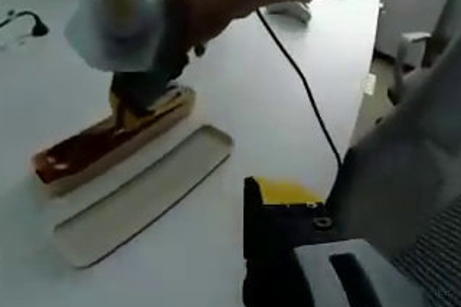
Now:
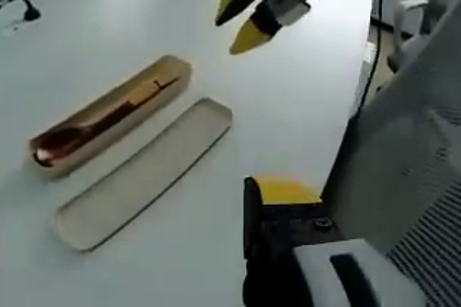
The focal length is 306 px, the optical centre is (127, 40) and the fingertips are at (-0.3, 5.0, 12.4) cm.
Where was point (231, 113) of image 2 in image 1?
[231, 140]
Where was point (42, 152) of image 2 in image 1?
[44, 166]
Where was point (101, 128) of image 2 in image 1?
[104, 150]
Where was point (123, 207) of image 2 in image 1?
[123, 226]
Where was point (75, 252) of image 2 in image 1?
[74, 268]
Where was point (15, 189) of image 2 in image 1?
[15, 202]
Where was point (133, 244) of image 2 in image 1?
[131, 262]
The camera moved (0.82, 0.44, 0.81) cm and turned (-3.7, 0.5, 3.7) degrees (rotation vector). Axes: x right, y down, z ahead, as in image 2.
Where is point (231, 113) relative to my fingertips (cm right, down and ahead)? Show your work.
Same point in image 1: (231, 140)
Lens distortion: too large to triangulate
Estimated depth ≈ 35.3 cm
Right of the camera ≈ 12.8 cm
Down from the camera ≈ 8.9 cm
From the fingertips = (right, down, depth) - fingertips = (12.8, 8.9, 35.3) - (-0.3, 5.0, 12.4) = (13.1, 3.9, 22.9) cm
Between the fingers? no
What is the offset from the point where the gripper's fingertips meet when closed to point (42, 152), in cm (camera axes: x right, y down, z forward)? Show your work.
Same point in image 1: (44, 166)
Lens distortion: too large to triangulate
Estimated depth ≈ 30.1 cm
Right of the camera ≈ -9.0 cm
Down from the camera ≈ 11.8 cm
From the fingertips = (right, down, depth) - fingertips = (-9.0, 11.8, 30.1) - (-0.3, 5.0, 12.4) = (-8.7, 6.8, 17.7) cm
Between the fingers? no
